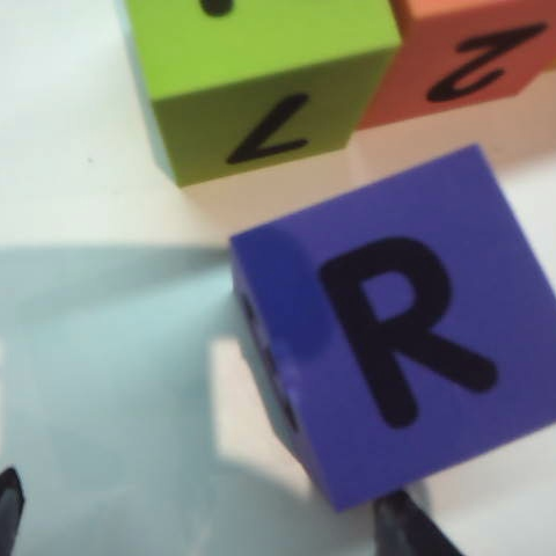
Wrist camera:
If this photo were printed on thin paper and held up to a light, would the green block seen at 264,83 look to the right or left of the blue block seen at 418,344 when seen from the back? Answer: right
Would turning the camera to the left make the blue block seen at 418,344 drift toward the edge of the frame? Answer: yes
